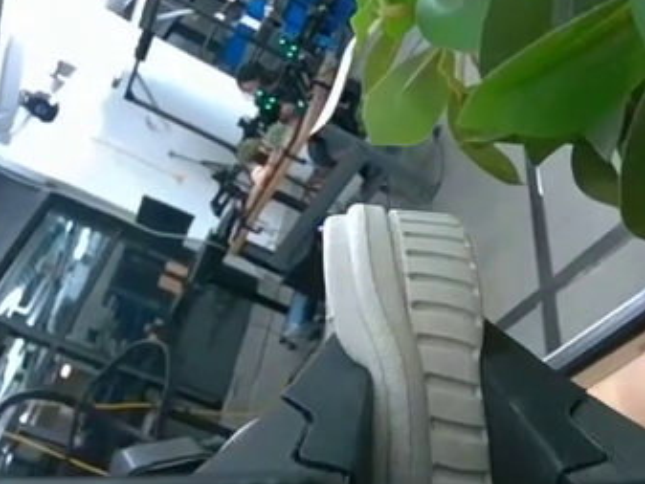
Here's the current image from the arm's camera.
depth from camera for the spot at pixel (x=270, y=393)
(Unit: mm) -> 4573 millimeters
depth from camera for the pale sole near (x=418, y=395)
(Unit: mm) -> 81 millimeters
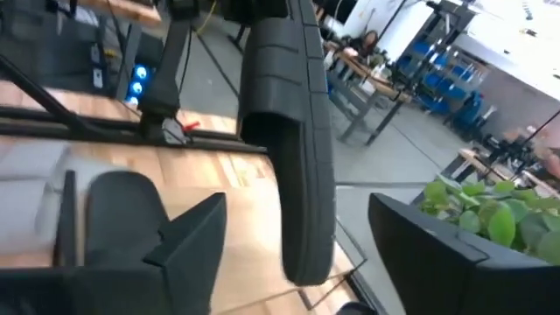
depth from camera for the spot at pixel (x=193, y=260)
(Unit: mm) -> 73 millimeters
depth from camera for the airborne slide near (x=293, y=139)
(Unit: mm) -> 214 millimeters
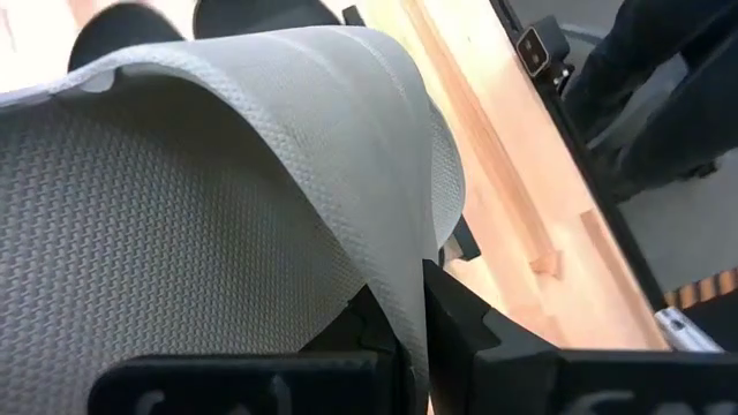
depth from camera for the textured grey strap near (x=208, y=183)
(Unit: mm) -> 117 millimeters
depth from camera for the spot at pixel (x=313, y=20)
(Unit: mm) -> 262 millimeters
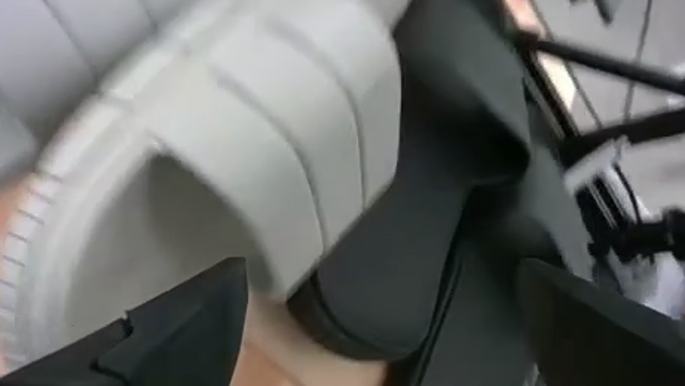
depth from camera for the spot at pixel (x=609, y=156)
(Unit: mm) -> 710 millimeters
depth from camera for the spot at pixel (x=682, y=80)
(Unit: mm) -> 622 millimeters
